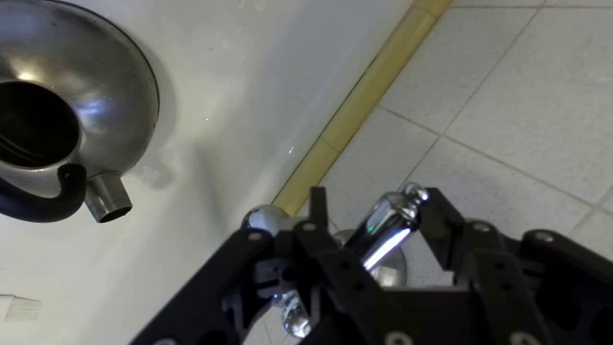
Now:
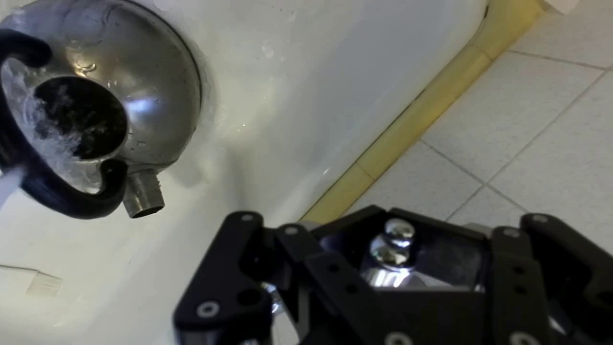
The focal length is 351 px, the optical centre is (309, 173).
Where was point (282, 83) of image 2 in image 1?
[239, 71]
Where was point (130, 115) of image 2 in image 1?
[80, 116]
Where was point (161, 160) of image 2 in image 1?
[122, 160]
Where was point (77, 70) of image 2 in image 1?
[18, 74]
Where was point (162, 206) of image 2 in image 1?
[129, 207]
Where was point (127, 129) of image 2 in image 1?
[79, 131]
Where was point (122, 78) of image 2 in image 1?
[68, 79]
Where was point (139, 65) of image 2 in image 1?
[83, 64]
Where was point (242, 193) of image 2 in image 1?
[213, 188]
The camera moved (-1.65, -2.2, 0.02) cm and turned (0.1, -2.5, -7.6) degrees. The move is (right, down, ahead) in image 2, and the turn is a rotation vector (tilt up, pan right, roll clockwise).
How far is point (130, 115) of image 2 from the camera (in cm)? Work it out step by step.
Same point in image 1: (80, 116)
Lens distortion: small
Corrected for the turn = (80, 116) rotated by (-0.1, 2.5, 7.6) degrees = (110, 90)
Disparity in y = 90 - 115 = -25 px
Pixels from centre = 90 - 173 = -83 px
Depth = (focal length · move down - pixels from centre · move ahead) / disparity = (351 · (-2.2) - (-83) · 0.02) / (-25) = (-772.2 - (-1.66)) / (-25) = -770.54 / (-25) = 30.8 cm
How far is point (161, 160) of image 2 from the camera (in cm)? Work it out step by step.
Same point in image 1: (122, 160)
Lens distortion: small
Corrected for the turn = (122, 160) rotated by (-0.1, 2.5, 7.6) degrees = (144, 138)
Disparity in y = 138 - 160 = -22 px
Pixels from centre = 138 - 173 = -35 px
Depth = (focal length · move down - pixels from centre · move ahead) / disparity = (351 · (-2.2) - (-35) · 0.02) / (-22) = (-772.2 - (-0.7)) / (-22) = -771.5 / (-22) = 35.1 cm
